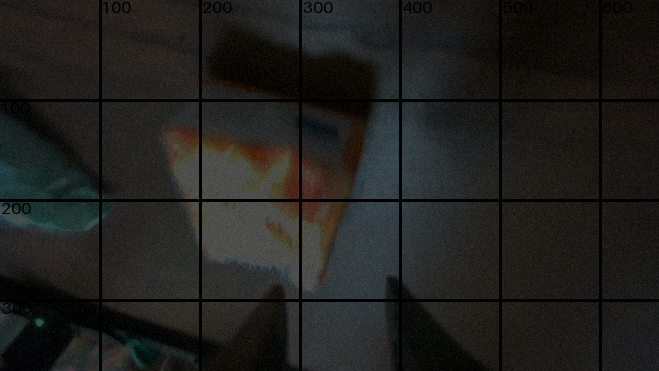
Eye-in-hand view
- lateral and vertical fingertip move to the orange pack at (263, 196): Left 18 mm / up 28 mm
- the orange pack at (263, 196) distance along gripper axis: 14 mm
